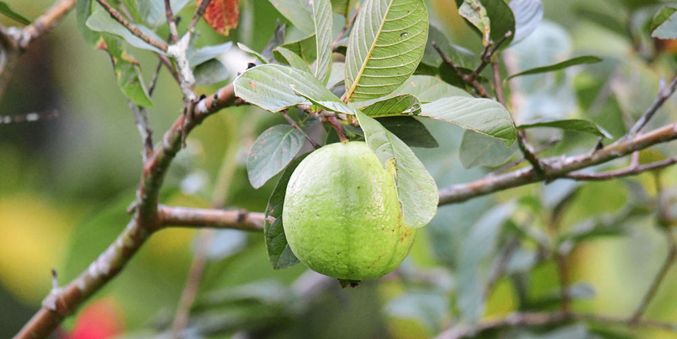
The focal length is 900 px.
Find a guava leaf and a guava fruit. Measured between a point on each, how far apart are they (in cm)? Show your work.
Guava leaf: at (405, 173), depth: about 51.6 cm
Guava fruit: at (344, 213), depth: about 53.1 cm
Offset across the image: about 4.2 cm
Depth offset = 53.1 - 51.6 = 1.5 cm
Straight-line distance = sqrt(offset across the image^2 + depth offset^2) = sqrt(4.2^2 + 1.5^2) = 4.5 cm
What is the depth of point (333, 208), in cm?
53.1
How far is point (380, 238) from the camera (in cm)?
53.5
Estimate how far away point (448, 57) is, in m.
0.664
